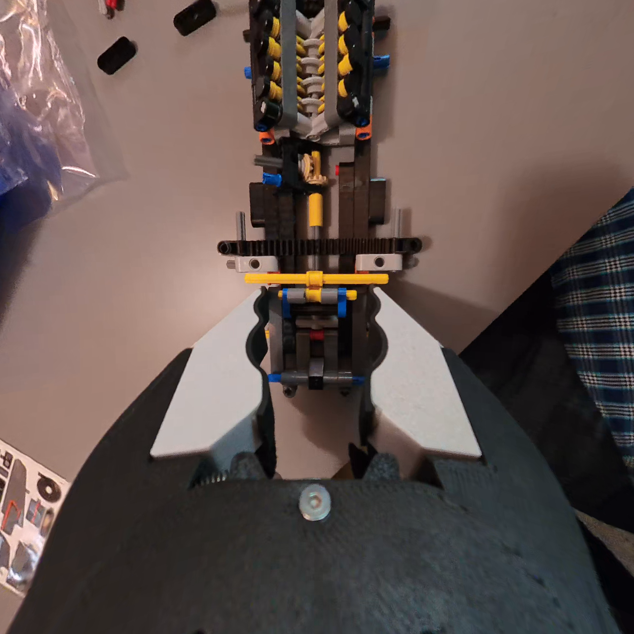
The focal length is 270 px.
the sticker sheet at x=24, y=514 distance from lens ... 22.9 cm
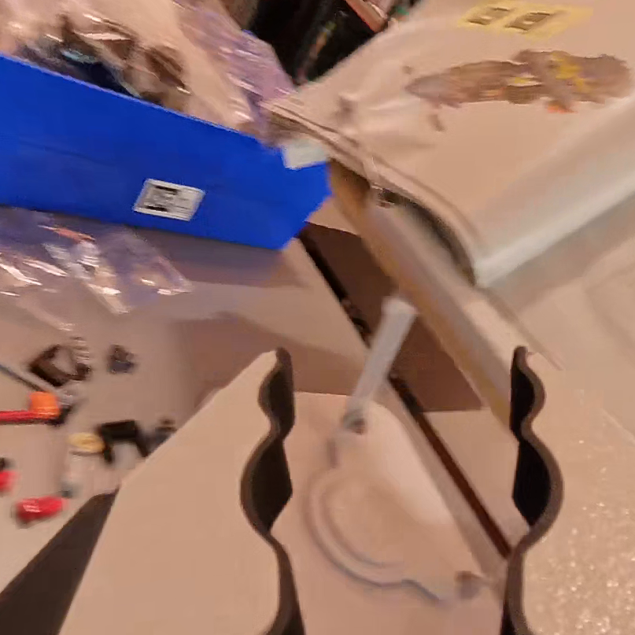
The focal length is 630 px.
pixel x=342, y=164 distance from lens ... 35.7 cm
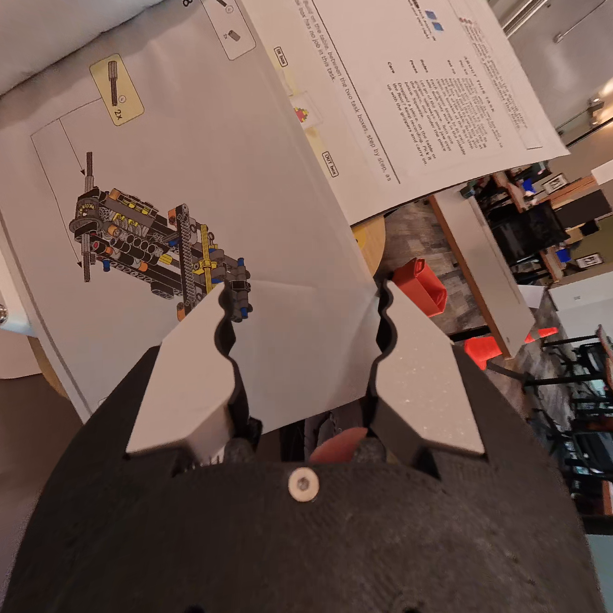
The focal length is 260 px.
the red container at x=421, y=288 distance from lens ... 188.7 cm
